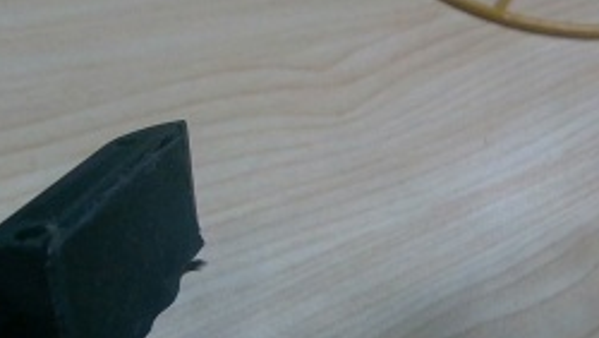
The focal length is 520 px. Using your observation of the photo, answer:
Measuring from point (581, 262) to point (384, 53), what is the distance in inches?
4.21

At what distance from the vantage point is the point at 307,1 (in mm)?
229

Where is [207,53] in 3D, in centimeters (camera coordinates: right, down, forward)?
(-3.5, -4.4, 20.4)

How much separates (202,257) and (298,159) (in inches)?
1.66

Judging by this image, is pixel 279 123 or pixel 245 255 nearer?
pixel 245 255

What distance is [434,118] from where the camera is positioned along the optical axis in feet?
0.581

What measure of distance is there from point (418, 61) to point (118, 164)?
145mm

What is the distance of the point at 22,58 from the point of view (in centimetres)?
20.5

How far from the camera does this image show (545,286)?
0.133m

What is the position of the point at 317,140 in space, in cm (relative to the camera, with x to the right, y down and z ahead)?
(0.6, -1.0, 17.2)

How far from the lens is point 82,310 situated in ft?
0.226

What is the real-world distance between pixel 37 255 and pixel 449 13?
201 mm

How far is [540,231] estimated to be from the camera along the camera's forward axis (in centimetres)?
14.5

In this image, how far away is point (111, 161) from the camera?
0.081 metres

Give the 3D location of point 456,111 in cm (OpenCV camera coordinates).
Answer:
(5.6, -2.0, 17.9)

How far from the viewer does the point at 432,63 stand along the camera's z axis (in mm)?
198

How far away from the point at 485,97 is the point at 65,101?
0.147m

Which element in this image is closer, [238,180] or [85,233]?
[85,233]

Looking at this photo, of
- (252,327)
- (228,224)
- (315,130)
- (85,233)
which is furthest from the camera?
(315,130)

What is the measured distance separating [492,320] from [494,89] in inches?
3.66

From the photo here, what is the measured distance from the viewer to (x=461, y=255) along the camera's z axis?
0.141 meters

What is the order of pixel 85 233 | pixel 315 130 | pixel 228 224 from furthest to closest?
pixel 315 130 → pixel 228 224 → pixel 85 233
